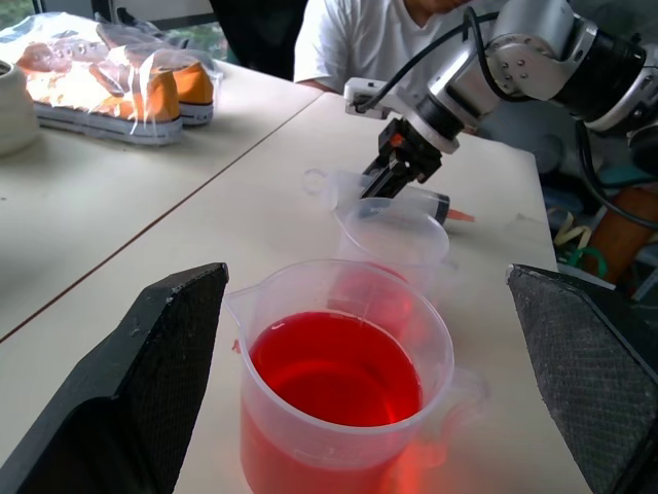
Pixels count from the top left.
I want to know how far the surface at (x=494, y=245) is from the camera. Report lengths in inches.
about 17.4 in
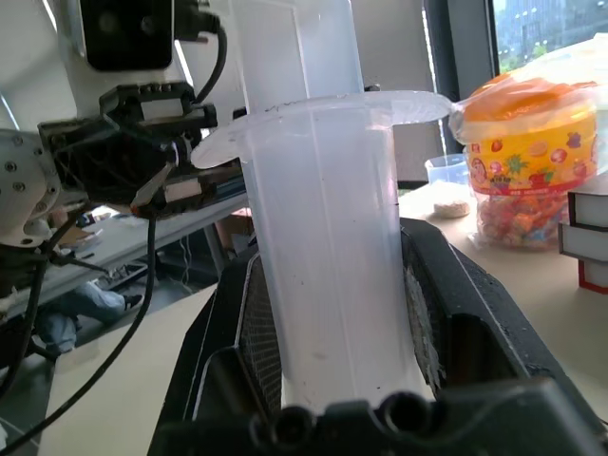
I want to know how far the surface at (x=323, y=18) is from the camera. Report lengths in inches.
about 3.0 in
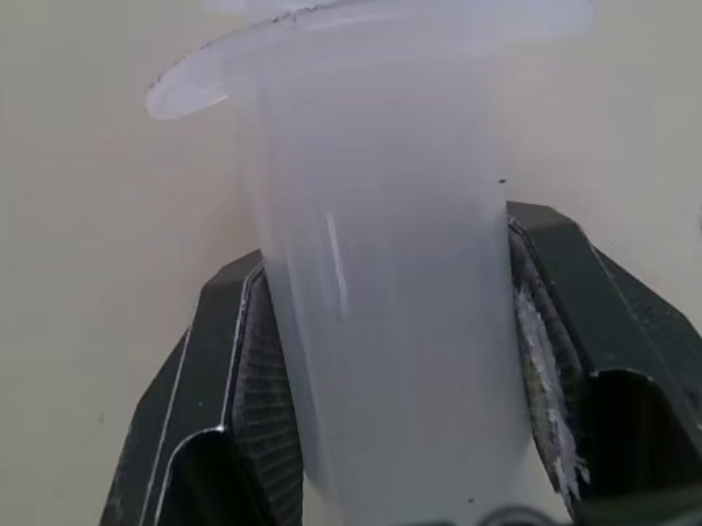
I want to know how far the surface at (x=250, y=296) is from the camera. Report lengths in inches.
about 3.1 in
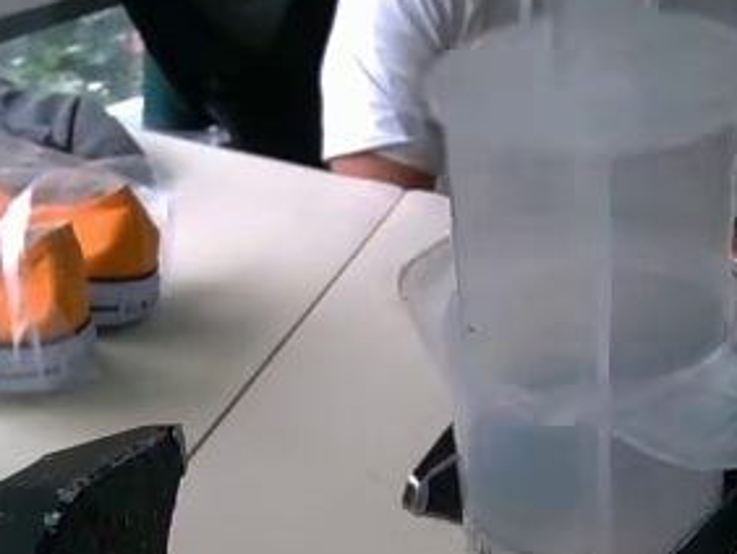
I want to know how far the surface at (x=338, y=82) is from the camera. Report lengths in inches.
about 39.4 in
